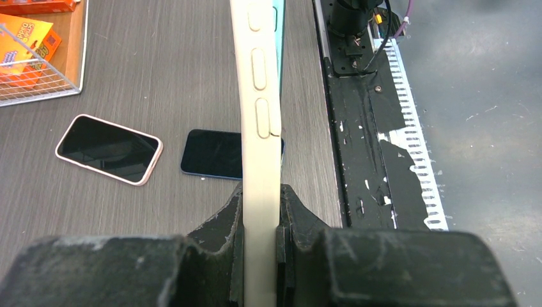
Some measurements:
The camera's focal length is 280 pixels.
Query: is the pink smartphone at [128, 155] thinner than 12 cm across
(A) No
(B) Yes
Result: (B)
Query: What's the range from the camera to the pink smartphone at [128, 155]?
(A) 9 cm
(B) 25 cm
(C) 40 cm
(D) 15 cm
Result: (C)
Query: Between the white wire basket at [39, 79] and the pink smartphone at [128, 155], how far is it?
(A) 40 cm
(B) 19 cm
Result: (B)
